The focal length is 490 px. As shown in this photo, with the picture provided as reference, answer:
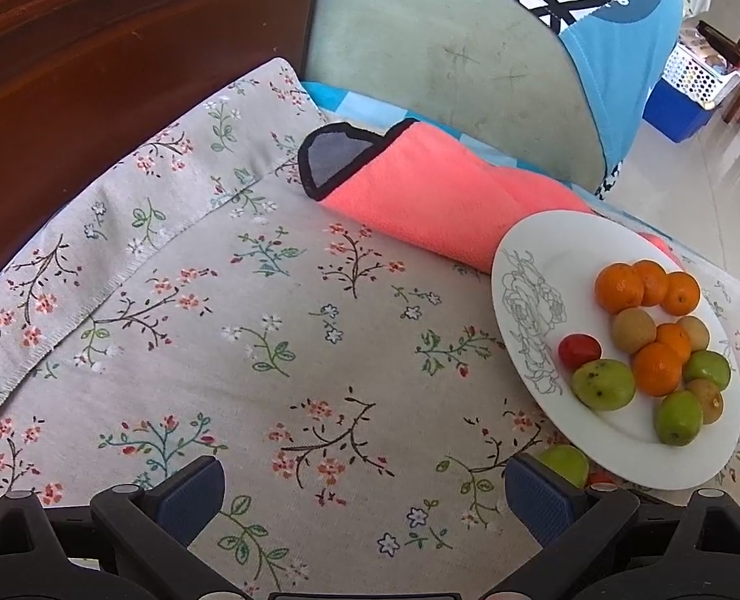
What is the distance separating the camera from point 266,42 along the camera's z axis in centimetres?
36.2

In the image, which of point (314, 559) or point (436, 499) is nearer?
point (314, 559)

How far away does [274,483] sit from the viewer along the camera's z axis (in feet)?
0.639

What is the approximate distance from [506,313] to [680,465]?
0.135 metres

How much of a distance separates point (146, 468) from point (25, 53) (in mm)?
202

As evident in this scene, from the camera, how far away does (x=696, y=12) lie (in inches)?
63.78

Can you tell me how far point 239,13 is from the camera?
0.306m

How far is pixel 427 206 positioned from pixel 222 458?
0.191m

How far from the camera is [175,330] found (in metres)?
0.232

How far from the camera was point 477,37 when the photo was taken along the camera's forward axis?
37.6cm

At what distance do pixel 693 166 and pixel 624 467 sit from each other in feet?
5.307

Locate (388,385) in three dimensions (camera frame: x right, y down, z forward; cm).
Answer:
(0.9, 4.2, 23.5)

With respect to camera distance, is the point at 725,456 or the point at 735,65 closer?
the point at 725,456

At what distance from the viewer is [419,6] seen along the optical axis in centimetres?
37.7

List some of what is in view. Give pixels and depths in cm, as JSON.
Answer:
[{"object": "floral cloth", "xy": [209, 349], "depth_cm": 22.9}, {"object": "wooden headboard", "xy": [37, 86], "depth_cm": 18.4}]

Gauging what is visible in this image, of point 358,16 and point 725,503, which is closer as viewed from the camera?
point 725,503

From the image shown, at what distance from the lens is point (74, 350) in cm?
21.6

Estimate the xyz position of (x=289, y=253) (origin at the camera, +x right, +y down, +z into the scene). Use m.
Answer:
(-0.046, -0.027, 0.282)
